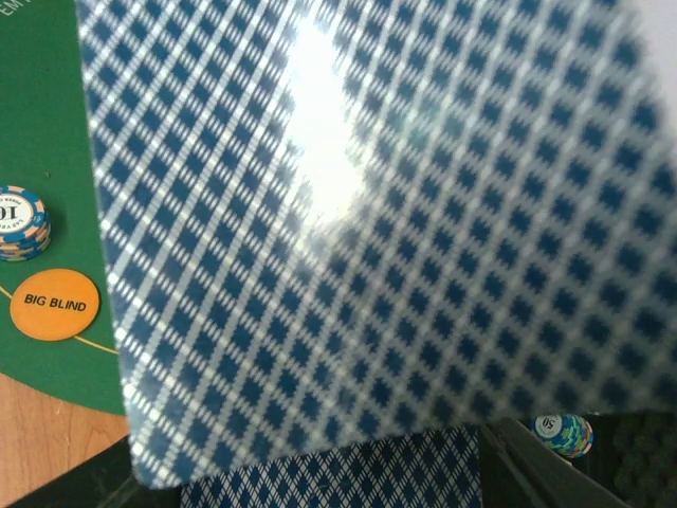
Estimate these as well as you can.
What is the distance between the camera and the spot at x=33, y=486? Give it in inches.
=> 9.3
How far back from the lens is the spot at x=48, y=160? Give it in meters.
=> 0.308
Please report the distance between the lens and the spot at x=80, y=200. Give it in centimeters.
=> 30.6
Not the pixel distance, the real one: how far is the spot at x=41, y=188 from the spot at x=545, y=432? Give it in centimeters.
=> 46.4
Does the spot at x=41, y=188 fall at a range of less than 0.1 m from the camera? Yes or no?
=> no
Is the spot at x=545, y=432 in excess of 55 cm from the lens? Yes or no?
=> no
